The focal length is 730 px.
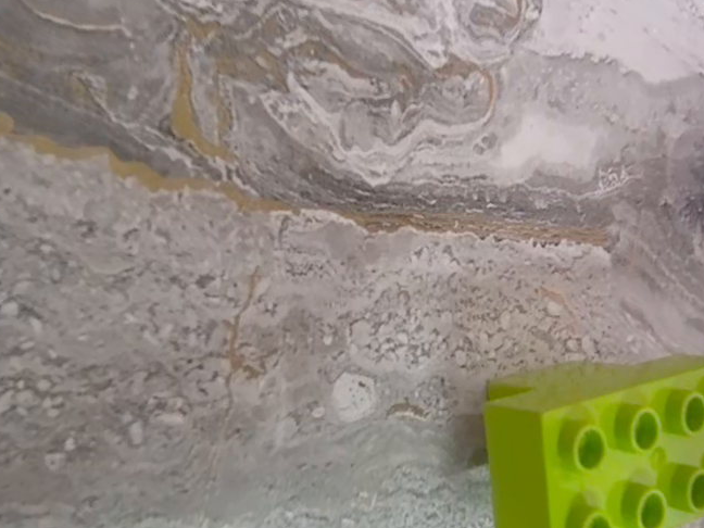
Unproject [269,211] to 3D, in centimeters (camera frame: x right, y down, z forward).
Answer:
(-1.6, -1.0, 15.5)

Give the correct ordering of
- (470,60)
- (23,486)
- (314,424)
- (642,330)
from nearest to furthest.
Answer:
(23,486) < (314,424) < (470,60) < (642,330)

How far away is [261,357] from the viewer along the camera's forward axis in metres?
0.15

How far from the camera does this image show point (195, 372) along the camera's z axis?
14.6 centimetres

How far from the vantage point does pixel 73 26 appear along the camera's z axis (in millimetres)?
140

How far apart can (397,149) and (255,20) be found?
3.9cm

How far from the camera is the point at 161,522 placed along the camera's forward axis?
14.1cm

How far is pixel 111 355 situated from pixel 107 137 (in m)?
0.04

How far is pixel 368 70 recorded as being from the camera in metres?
0.17

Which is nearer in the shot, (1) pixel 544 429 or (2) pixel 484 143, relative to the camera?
(1) pixel 544 429

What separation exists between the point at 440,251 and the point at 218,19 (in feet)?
0.22

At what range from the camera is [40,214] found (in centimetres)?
13.6

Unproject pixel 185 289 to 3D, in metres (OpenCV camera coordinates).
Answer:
(-0.031, 0.005, 0.146)

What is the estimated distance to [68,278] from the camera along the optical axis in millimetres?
137

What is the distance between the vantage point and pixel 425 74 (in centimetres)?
17.3

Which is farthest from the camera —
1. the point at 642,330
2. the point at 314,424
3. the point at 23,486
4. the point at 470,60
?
the point at 642,330

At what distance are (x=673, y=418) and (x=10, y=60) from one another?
5.59 inches

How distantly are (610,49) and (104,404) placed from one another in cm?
15.6

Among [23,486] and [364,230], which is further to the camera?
[364,230]

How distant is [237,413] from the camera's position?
149mm

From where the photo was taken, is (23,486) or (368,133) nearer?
(23,486)

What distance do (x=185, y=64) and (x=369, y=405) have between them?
7.5cm

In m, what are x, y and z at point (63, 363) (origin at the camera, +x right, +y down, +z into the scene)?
(-0.049, 0.017, 0.136)
